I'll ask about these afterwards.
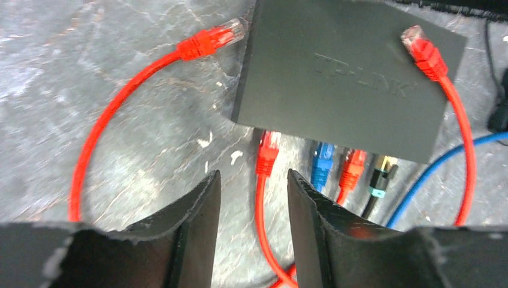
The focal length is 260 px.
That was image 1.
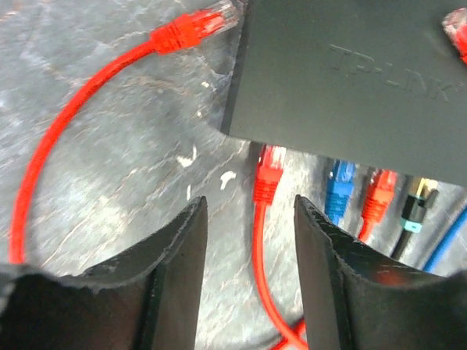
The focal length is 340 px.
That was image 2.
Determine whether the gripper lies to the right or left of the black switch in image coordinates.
Left.

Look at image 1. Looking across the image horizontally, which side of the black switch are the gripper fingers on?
Left.

